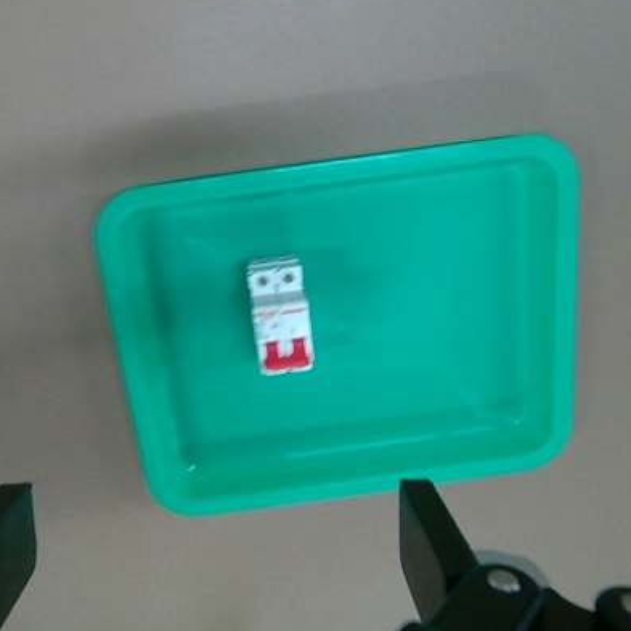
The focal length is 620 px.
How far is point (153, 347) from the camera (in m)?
0.465
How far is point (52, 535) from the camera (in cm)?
52.3
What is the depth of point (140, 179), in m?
0.436
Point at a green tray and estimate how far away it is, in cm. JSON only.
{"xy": [159, 488], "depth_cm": 48.0}
